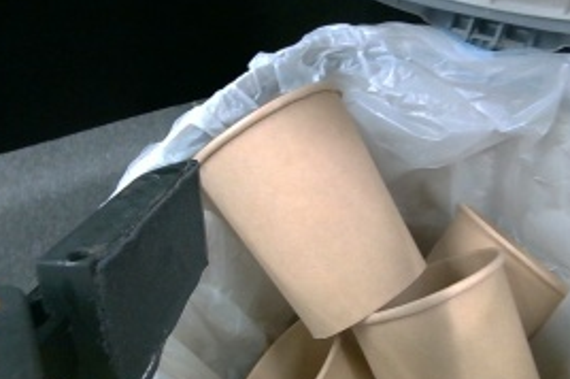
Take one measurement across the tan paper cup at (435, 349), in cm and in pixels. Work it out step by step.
Real size ~ 5.6 cm
Edge pixels: (372, 367), (520, 326)
Size in pixels = sqrt((520 - 372)**2 + (367 - 326)**2) = 154 px
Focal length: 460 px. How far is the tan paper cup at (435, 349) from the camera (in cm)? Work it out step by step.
Distance from the camera = focal length * real size / size in pixels = 460 * 5.6 / 154 = 16.7 cm
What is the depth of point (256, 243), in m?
0.17
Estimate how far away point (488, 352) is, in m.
0.16
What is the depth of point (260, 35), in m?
1.25
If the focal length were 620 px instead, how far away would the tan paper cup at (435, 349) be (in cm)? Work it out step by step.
Distance from the camera = focal length * real size / size in pixels = 620 * 5.6 / 154 = 22.5 cm
